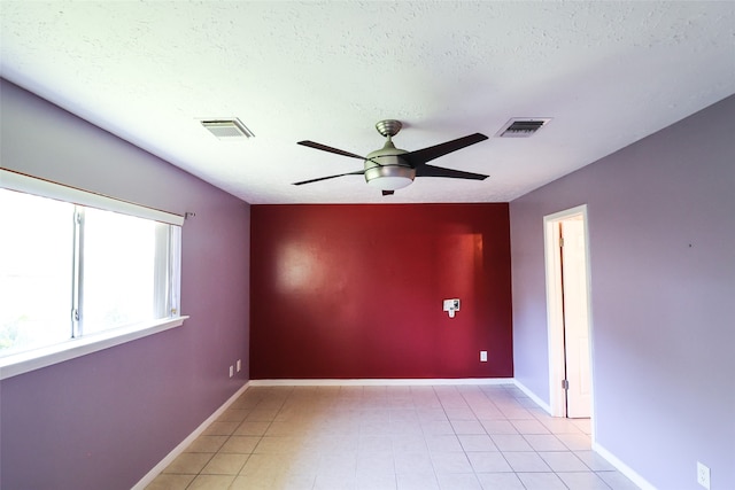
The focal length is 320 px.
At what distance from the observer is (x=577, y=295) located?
3.29 metres

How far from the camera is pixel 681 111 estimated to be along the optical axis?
1.77 metres

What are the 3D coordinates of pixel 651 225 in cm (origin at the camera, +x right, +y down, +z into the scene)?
(183, -13, 208)

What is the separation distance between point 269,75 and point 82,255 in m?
1.51

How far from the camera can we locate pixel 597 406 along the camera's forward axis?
261 centimetres

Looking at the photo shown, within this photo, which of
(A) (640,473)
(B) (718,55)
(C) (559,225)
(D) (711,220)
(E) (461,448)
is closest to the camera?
(B) (718,55)

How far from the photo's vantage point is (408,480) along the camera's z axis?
231cm

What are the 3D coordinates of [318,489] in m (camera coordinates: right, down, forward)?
(-0.33, 1.67, 2.21)

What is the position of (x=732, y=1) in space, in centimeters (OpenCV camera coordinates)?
(114, -76, 102)

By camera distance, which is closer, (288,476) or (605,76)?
(605,76)

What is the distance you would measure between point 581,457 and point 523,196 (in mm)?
2651

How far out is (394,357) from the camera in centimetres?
422

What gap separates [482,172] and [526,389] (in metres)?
2.72

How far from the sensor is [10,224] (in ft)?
4.88

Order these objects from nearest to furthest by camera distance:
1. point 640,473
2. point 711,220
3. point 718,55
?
1. point 718,55
2. point 711,220
3. point 640,473

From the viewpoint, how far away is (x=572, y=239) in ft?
10.8

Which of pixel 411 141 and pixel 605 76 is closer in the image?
pixel 605 76

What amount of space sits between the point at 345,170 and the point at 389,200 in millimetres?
1437

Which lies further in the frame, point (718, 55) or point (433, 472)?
point (433, 472)

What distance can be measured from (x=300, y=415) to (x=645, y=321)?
3052mm

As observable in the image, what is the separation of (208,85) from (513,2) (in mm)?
1258

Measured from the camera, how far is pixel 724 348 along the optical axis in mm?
1655

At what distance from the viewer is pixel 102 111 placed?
170 cm
